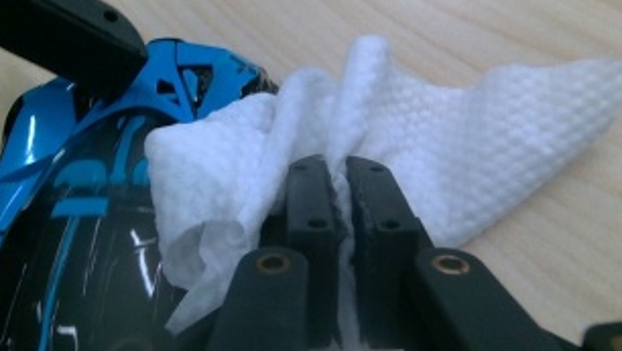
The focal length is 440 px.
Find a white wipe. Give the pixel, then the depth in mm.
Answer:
(478, 128), 100 mm

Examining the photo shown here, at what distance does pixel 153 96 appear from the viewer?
0.110 metres

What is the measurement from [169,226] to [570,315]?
90 millimetres

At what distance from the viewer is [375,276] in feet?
0.238

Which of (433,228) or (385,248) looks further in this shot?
(433,228)

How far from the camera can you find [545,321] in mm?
102

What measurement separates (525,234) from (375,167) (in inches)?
1.88

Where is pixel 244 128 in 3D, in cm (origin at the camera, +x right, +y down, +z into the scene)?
(-1.3, -0.9, 8.9)

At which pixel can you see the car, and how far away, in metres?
[72,209], 0.084 metres

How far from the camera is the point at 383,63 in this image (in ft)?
0.344

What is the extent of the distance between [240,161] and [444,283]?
0.140 ft

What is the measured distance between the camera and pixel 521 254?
109 mm

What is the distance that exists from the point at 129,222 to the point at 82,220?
0.045 ft

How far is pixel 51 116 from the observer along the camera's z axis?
0.352 feet

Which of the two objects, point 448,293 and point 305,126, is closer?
point 448,293

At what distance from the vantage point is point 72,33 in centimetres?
9.4

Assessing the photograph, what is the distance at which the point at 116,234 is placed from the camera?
7.7cm

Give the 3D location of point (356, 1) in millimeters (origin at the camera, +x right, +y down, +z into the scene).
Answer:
(16, -60, 151)
